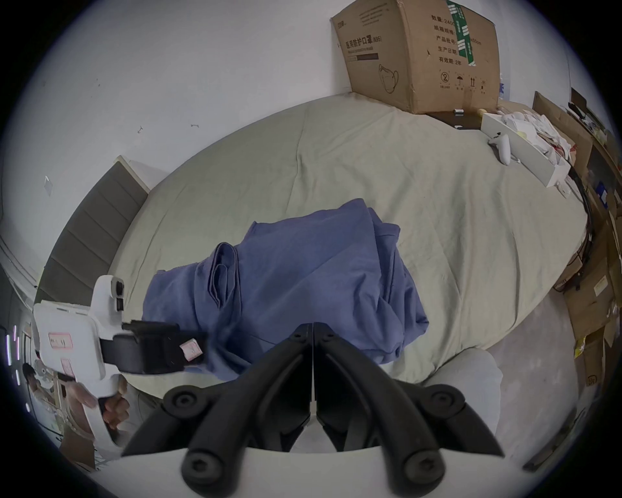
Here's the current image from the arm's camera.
Prompt: Tell me the distance from the viewpoint to point (217, 304).
Response: About 21.0 centimetres.

Prompt: depth check: point (323, 149) beyond point (419, 151)?
Response: Yes.

Prompt: What's the z-distance of point (267, 160) from the camera?
Response: About 44.6 centimetres.

Prompt: From where this photo was taken, how far away is point (265, 270)?
Response: About 21.8 centimetres.

Prompt: When you look at this picture and think about how far things are from the camera, which would you say is nearer, point (206, 298) or point (287, 122)?
Response: Point (206, 298).

